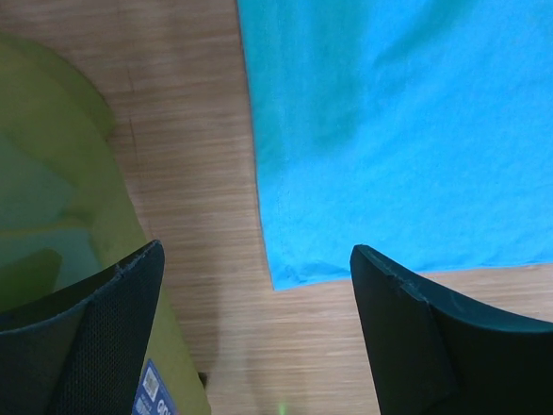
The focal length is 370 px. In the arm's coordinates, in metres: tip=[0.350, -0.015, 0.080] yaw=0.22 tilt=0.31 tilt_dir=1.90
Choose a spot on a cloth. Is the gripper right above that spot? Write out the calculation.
Cloth: pixel (411, 94)
Going straight down, the gripper lands at: (265, 173)
Offset right in the picture: about 0.070 m
Offset up in the picture: about 0.045 m
Picture right, in the arm's axes = (cos(yaw), sin(yaw)) = (cos(0.22), sin(0.22)) = (0.976, 0.218)
Picture up, in the arm's axes = (-sin(yaw), cos(yaw)) = (-0.218, 0.976)
Move = offset right * picture right + offset up * picture up = 0.070 * (0.976, 0.218) + 0.045 * (-0.218, 0.976) = (0.059, 0.059) m
Goal = tip + move = (0.350, -0.015) + (0.059, 0.059) = (0.409, 0.044) m
Length of the move = sqrt(0.059^2 + 0.059^2) = 0.083 m
Lined up (within 0.02 m)? 0.083 >= 0.02, so no
